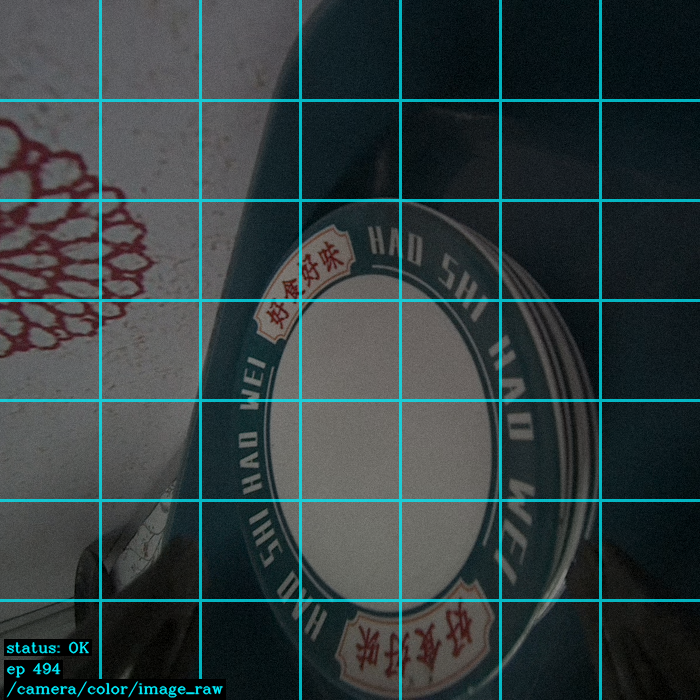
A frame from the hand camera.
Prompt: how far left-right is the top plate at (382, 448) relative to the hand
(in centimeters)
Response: left 0.5 cm

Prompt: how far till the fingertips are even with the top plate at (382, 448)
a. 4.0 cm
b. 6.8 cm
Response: b

